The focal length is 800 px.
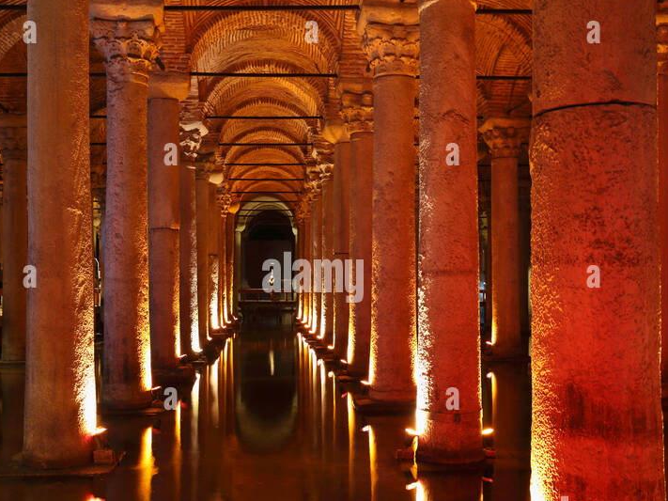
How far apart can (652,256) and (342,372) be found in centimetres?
1120

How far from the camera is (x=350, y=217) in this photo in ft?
50.0

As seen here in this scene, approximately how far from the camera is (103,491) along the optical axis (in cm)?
695

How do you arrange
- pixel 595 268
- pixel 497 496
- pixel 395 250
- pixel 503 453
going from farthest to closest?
pixel 395 250 > pixel 503 453 > pixel 497 496 > pixel 595 268

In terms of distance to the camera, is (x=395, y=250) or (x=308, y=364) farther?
(x=308, y=364)

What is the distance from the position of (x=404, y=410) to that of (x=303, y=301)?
911 inches

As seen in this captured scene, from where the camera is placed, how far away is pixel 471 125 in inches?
318

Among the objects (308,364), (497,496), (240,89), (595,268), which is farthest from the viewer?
(240,89)

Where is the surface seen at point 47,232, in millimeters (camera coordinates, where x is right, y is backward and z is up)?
(-2655, -7417, 161)

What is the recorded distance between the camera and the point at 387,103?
35.5ft

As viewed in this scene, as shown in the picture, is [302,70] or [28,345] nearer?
[28,345]

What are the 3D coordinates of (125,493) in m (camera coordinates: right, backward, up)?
(-1.84, -6.87, -2.13)

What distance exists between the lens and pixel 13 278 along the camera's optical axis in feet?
55.8

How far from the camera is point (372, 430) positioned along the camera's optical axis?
32.6 ft

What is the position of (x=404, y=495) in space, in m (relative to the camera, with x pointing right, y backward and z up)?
(0.61, -6.82, -2.12)

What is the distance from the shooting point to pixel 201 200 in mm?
24474

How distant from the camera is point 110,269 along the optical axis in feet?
35.5

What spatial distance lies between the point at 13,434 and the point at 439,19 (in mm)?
6918

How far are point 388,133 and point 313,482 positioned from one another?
4985mm

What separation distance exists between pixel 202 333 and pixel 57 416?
47.0 feet

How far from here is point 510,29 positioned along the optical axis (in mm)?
16939

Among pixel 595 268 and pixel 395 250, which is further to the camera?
pixel 395 250

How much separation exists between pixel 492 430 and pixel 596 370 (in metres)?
5.75
